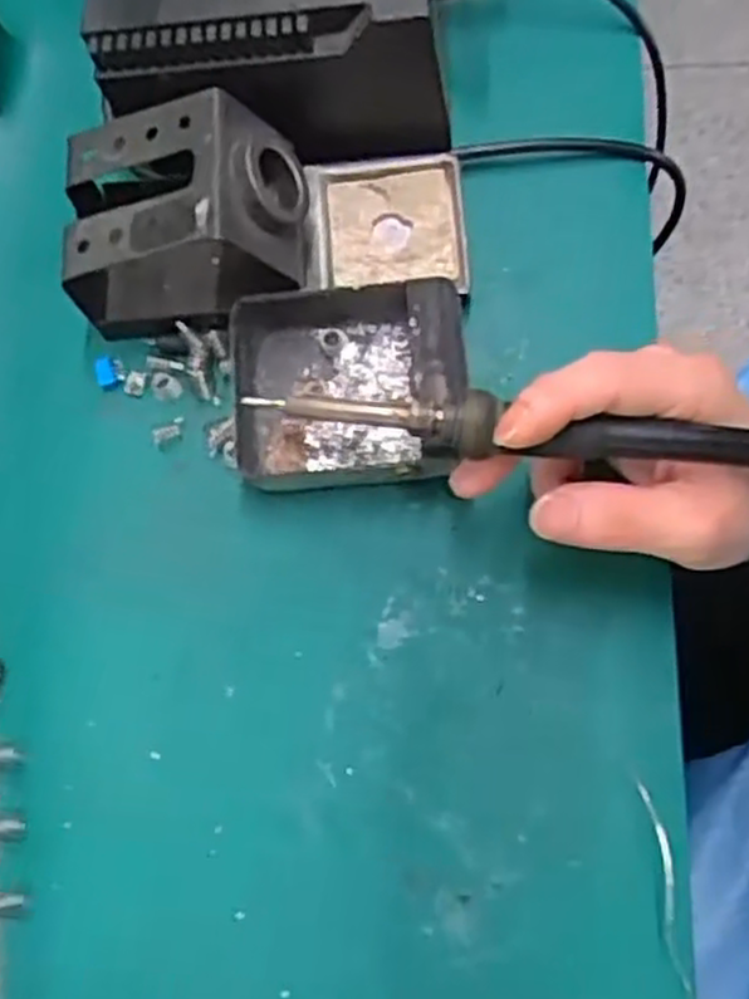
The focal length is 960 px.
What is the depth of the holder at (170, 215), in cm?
39.4
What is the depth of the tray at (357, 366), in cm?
38.5
